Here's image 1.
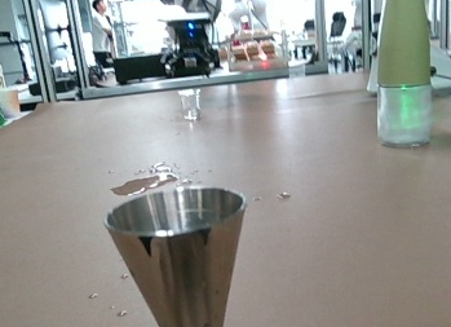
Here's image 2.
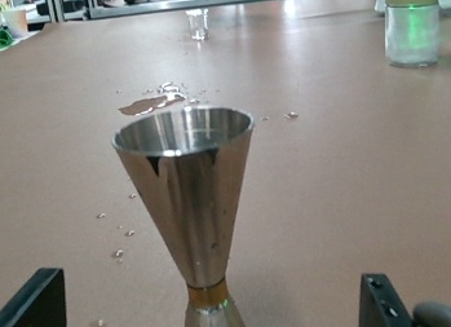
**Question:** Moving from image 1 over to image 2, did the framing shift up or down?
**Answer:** down

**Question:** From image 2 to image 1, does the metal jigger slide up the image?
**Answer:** no

